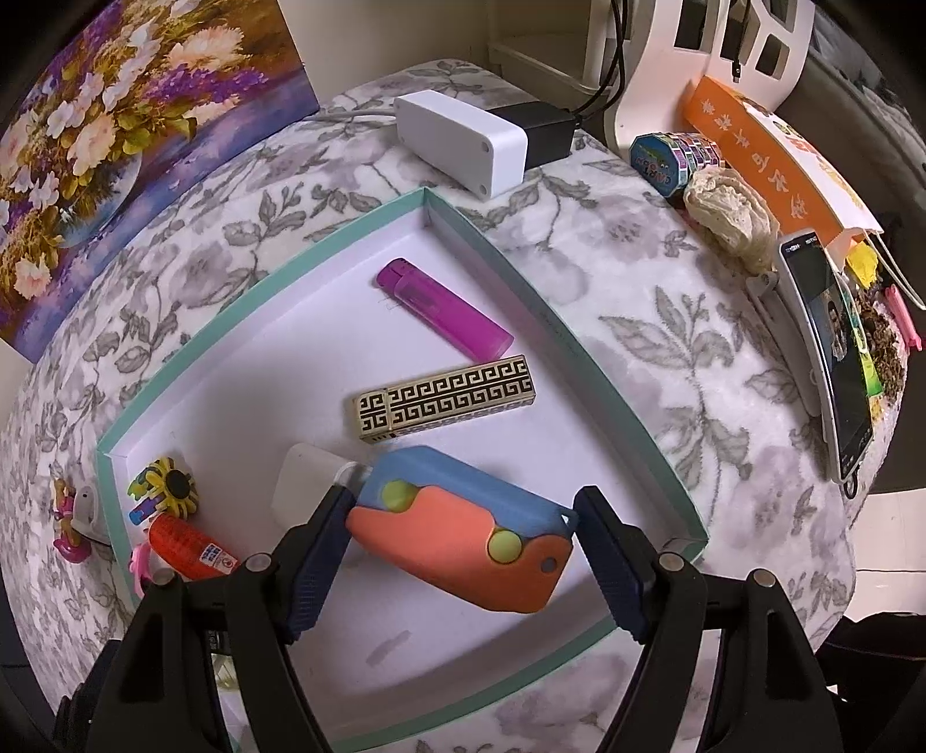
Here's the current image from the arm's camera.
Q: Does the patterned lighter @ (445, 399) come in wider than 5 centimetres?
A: No
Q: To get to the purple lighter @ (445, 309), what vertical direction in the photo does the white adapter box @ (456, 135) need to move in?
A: Down
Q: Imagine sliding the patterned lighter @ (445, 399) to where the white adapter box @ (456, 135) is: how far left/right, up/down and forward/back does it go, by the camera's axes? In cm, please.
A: Right: 0.4 centimetres, up: 16.4 centimetres and forward: 2.5 centimetres
